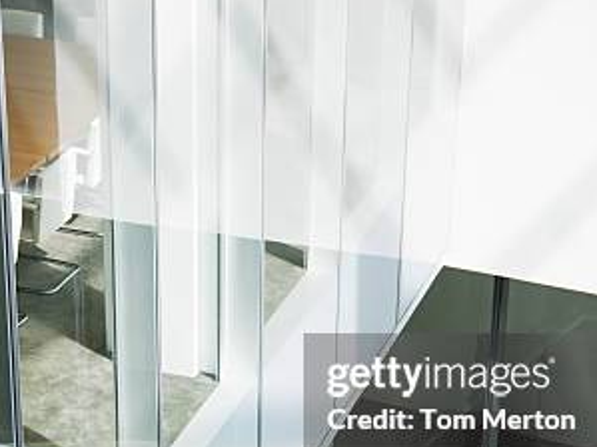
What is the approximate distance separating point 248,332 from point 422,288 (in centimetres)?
301

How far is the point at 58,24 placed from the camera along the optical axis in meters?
4.89

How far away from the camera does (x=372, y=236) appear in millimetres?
8526

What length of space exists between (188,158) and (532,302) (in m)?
6.10

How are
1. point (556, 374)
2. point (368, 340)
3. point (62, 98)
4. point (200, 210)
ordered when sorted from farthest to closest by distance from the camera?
point (556, 374)
point (368, 340)
point (200, 210)
point (62, 98)

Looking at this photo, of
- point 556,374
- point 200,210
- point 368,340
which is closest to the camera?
point 200,210

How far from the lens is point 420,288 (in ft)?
31.6

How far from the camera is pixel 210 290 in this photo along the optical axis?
660 cm

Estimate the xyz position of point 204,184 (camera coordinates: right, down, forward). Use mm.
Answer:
(-359, -149, 6295)

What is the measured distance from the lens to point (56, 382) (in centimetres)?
527

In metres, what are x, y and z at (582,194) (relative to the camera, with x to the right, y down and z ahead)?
(1.63, -0.17, 9.59)

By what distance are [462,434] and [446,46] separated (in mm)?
3970

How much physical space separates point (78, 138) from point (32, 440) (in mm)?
961

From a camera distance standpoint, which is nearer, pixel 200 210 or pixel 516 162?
pixel 200 210

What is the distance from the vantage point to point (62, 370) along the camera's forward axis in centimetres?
530

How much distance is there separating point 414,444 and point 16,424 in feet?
25.6

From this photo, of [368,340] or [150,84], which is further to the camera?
[368,340]

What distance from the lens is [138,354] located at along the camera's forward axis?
5776 millimetres

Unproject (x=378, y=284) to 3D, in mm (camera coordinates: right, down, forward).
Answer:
(422, 323, 8743)

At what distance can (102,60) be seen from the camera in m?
5.21

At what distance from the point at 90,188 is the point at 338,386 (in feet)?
9.79

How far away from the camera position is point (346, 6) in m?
7.51

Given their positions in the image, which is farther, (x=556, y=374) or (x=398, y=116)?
(x=556, y=374)
